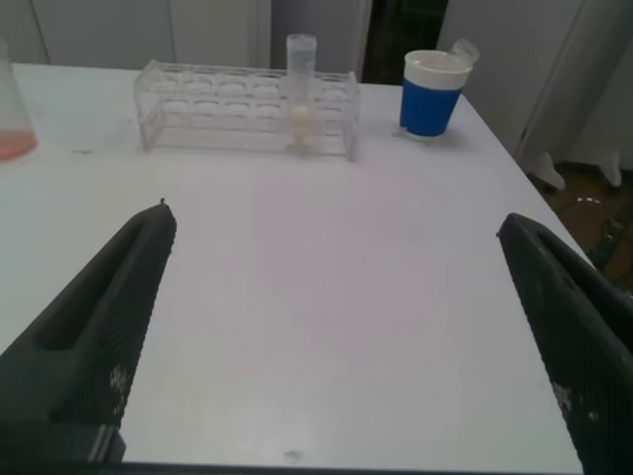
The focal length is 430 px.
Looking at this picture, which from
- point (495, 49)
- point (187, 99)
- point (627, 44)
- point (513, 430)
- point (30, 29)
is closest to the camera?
point (513, 430)

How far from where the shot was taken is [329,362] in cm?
28.5

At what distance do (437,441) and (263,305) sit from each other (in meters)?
0.146

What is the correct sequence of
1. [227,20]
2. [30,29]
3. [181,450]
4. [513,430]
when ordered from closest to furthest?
1. [181,450]
2. [513,430]
3. [227,20]
4. [30,29]

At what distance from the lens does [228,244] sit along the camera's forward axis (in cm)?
36.4

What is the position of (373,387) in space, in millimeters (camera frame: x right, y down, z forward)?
(36, 96, 274)

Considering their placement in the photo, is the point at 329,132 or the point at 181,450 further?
the point at 329,132

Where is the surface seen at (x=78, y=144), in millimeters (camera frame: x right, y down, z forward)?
(-269, -105, 472)

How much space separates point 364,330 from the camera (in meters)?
0.308

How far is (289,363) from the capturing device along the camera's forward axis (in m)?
0.281

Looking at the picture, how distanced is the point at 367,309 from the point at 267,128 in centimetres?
25.4

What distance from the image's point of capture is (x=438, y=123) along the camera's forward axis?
52.9cm

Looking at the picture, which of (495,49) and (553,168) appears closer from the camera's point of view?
(495,49)

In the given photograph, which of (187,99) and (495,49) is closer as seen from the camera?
(187,99)

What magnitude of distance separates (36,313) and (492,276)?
0.352m

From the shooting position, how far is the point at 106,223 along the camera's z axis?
37.2 cm

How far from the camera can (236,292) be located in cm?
32.4

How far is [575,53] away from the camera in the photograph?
4.861 feet

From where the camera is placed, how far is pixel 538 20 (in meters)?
1.412

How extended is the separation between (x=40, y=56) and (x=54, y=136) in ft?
3.603

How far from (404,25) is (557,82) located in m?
1.252

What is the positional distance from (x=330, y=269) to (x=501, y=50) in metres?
1.456

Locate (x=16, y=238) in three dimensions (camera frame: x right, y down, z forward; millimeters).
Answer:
(-252, 1, 348)
